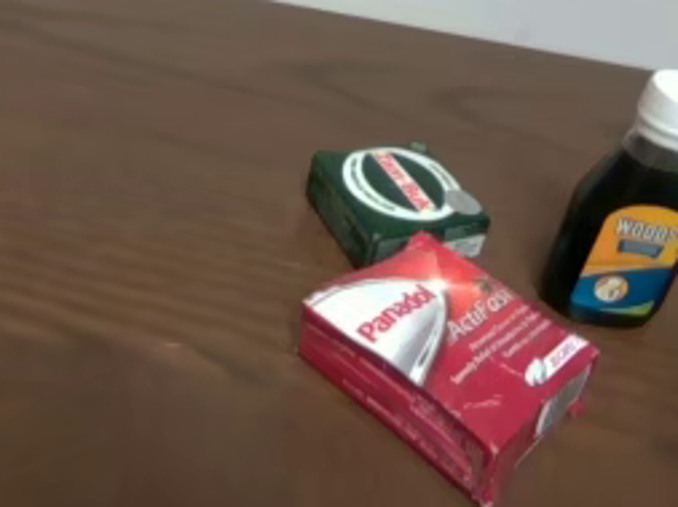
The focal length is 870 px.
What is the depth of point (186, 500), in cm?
27.4
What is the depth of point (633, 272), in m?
0.35
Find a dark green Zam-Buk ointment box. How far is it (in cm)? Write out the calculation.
Pixel: (389, 197)
Opposite edges: (316, 211), (473, 197)
Size in the image = √((473 - 316)² + (211 - 197)²) = 158 px
Physical size ≈ 7.2 cm
Distance from the camera = focal length · physical size / size in the image = 870 · 7.2 / 158 = 39.6 cm
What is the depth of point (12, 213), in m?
0.38
